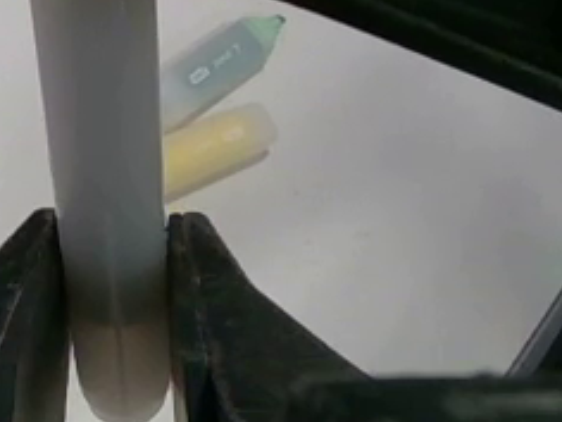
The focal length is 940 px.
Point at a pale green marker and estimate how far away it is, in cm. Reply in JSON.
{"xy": [232, 53], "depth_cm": 44.4}
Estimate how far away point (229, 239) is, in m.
0.410
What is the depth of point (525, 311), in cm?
47.5
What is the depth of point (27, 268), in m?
0.113
